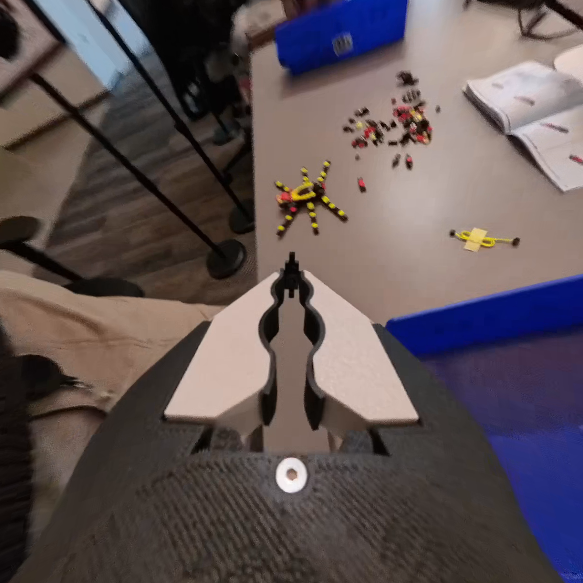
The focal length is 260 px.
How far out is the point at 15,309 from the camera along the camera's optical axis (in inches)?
9.34

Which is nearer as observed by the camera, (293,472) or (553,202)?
(293,472)

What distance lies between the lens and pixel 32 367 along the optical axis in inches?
8.54

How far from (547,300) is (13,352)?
0.442 m

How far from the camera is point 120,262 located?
178.8 centimetres

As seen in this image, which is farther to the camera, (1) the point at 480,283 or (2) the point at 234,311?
(1) the point at 480,283

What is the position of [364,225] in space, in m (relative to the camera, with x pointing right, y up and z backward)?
(0.111, 0.101, -0.400)

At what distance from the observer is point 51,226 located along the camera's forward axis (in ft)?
7.806

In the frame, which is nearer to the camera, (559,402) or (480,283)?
(559,402)

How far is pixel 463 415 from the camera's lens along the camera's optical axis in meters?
0.064

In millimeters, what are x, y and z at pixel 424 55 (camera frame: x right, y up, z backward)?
(266, 474, -528)

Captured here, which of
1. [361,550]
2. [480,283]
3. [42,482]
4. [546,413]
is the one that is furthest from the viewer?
[480,283]

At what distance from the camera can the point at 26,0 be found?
2.010ft

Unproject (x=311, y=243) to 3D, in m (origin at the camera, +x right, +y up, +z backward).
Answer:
(0.032, 0.077, -0.419)

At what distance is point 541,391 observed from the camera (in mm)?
247

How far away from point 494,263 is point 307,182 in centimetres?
31.3

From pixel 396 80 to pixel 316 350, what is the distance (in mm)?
658

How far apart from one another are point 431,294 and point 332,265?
0.137 metres

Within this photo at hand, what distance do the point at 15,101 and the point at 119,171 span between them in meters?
2.392

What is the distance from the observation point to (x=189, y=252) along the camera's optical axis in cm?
159.7

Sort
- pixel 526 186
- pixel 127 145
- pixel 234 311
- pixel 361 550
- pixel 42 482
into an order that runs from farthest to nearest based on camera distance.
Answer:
pixel 127 145 > pixel 526 186 > pixel 42 482 > pixel 234 311 > pixel 361 550

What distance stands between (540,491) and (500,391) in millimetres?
81

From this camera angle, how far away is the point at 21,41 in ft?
2.072
